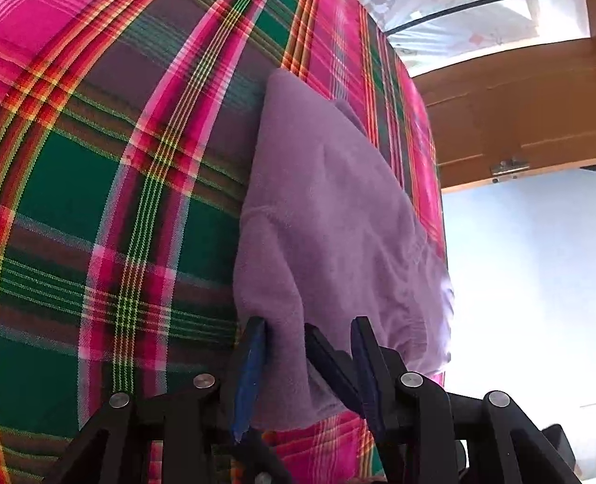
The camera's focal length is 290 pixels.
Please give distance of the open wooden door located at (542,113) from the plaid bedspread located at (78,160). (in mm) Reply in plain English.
Close to 1622 millimeters.
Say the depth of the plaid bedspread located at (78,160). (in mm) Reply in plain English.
It's 86 millimeters away.
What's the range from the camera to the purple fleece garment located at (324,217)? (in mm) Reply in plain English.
Maybe 150 millimeters.
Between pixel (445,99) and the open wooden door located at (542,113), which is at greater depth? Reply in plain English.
The more distant is pixel (445,99).
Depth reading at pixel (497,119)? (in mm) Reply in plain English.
Around 1103 millimeters.
